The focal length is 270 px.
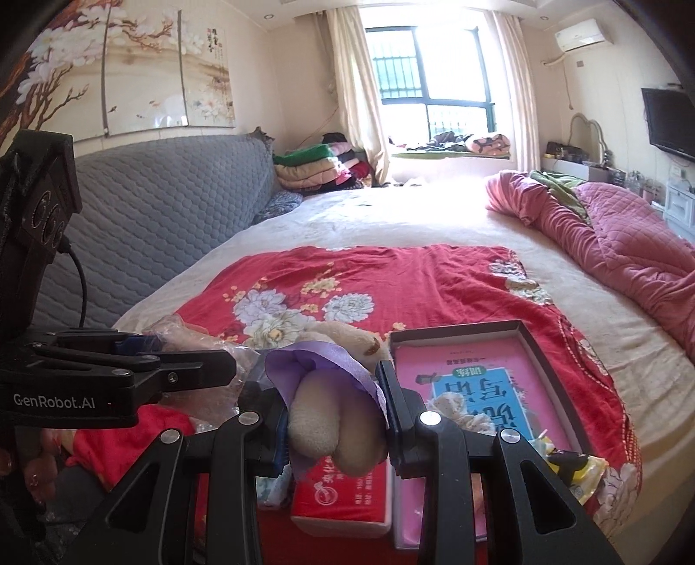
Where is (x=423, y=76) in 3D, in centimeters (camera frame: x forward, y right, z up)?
(252.3, 107.1, 291.2)

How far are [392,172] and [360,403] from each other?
9.677 ft

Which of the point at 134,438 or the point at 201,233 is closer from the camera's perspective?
the point at 134,438

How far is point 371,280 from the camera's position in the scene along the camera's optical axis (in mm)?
623

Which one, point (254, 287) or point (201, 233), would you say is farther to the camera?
point (201, 233)

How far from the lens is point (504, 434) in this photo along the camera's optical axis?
6.4 cm

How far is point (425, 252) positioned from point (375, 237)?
0.227 metres

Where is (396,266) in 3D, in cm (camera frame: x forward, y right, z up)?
(66.4, 13.5, 7.9)

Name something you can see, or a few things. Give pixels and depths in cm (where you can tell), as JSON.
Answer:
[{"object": "purple ribbon", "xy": [322, 356], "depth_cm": 9.7}, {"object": "yellow packet", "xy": [574, 470]}, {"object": "grey headboard", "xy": [152, 209], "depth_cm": 78.8}]

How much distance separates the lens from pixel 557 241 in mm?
651

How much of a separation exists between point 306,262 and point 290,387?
2.164 feet

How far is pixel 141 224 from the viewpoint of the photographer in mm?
738

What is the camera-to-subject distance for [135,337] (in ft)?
0.433

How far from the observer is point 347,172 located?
1.920 meters

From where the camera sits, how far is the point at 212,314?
1.918 ft

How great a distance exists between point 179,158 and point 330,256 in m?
0.891

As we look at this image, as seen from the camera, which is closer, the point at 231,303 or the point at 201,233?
the point at 231,303

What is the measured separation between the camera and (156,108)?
0.866 metres
